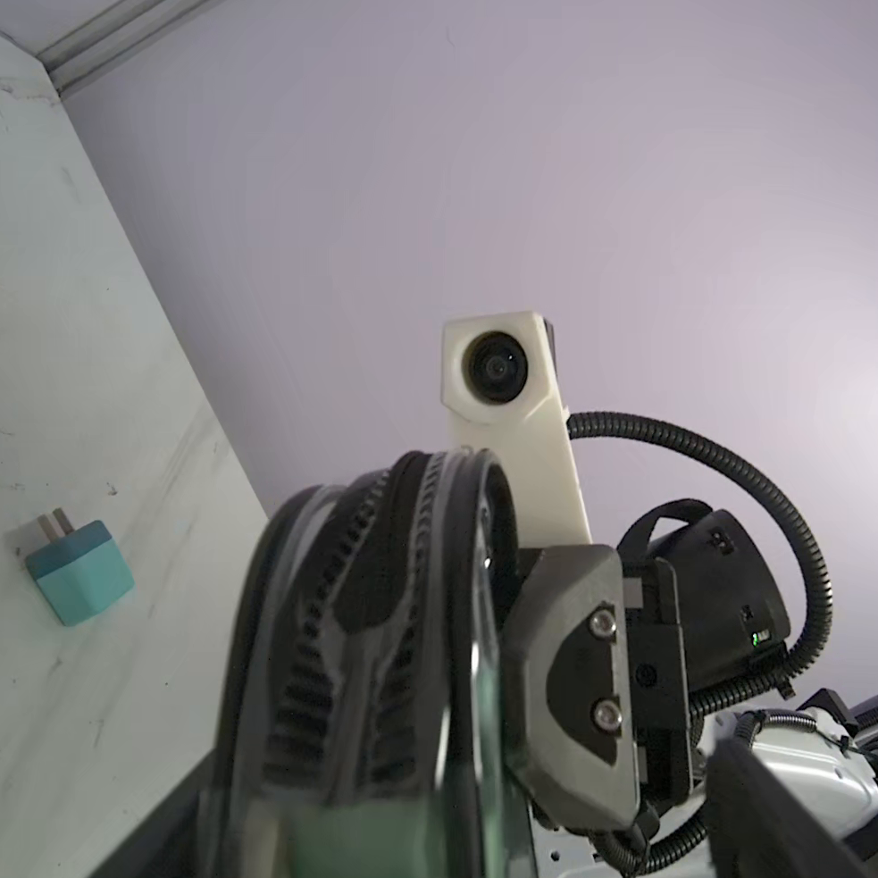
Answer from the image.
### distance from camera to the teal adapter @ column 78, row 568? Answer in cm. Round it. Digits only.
35

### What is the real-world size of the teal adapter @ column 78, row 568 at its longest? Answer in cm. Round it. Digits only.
7

